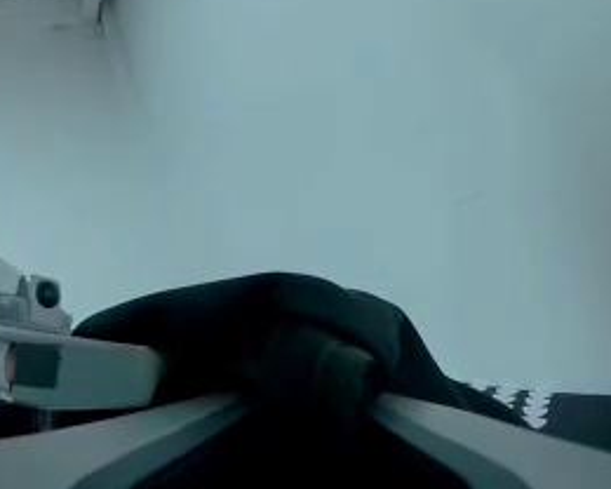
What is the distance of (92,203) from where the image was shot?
183.3cm

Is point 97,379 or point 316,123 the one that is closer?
point 97,379

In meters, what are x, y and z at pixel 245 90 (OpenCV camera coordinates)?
(-0.185, -0.469, 1.019)

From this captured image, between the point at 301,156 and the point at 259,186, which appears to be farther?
the point at 259,186

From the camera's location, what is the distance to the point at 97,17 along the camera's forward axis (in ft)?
6.278

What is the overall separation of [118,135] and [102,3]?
952 millimetres

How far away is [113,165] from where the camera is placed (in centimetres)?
191.1

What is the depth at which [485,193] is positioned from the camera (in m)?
0.576

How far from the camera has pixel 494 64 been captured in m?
0.486

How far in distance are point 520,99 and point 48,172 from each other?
217.9 cm

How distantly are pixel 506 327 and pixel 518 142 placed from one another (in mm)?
343

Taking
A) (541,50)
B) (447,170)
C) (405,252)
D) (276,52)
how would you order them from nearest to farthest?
(541,50)
(447,170)
(405,252)
(276,52)

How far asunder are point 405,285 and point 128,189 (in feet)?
5.786

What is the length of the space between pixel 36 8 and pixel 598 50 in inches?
110.33

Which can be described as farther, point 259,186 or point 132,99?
point 132,99

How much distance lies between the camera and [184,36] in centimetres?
122.6

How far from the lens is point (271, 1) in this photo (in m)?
0.823

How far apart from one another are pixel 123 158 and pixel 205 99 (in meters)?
1.012

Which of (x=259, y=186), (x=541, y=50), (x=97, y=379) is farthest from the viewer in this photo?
(x=259, y=186)

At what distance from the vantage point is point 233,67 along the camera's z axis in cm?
103.3

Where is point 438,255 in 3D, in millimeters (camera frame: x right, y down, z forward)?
(267, 23, 691)

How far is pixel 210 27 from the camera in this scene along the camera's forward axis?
3.524ft

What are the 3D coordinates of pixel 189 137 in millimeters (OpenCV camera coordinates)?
(-489, -444, 1410)
